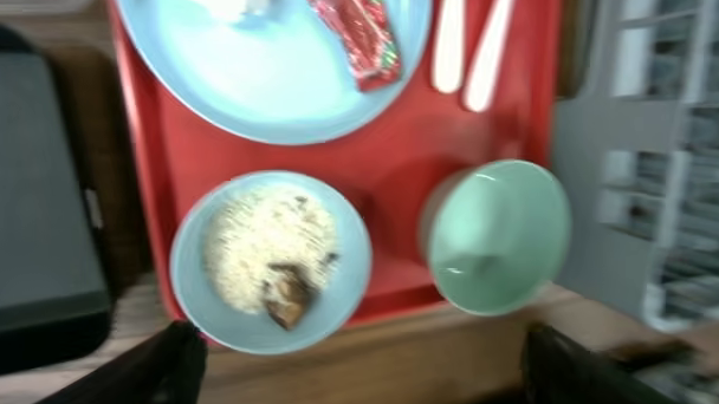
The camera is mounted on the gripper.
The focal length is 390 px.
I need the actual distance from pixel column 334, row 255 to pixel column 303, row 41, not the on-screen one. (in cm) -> Estimated: 14.8 centimetres.
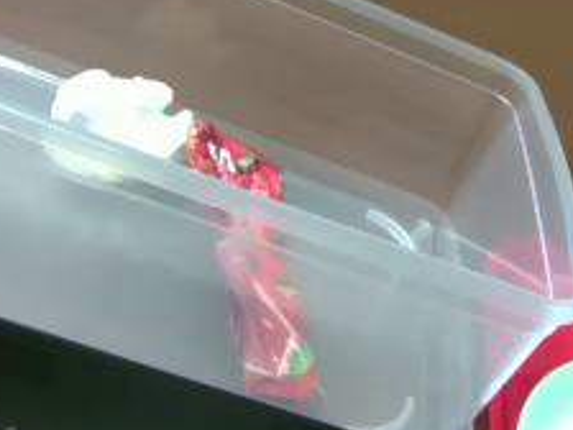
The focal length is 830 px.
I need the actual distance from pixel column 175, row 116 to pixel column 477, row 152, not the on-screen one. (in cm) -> Estimated: 14.6 centimetres.
